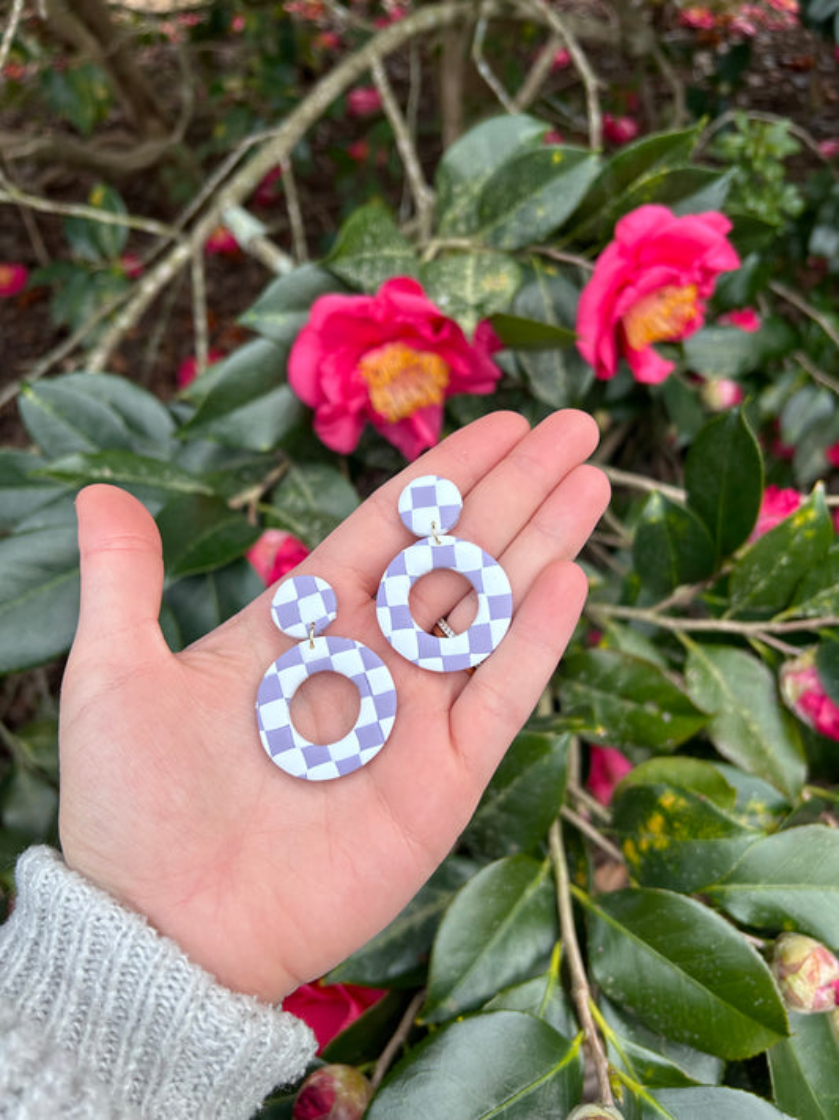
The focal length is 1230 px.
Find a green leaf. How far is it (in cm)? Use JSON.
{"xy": [683, 972], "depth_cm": 34.1}
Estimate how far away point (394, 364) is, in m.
0.410
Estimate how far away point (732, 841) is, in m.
0.349
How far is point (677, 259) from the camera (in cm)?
41.8
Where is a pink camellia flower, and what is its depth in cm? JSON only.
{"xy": [386, 366], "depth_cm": 41.0}
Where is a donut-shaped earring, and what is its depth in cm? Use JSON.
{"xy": [321, 657], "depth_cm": 37.6}
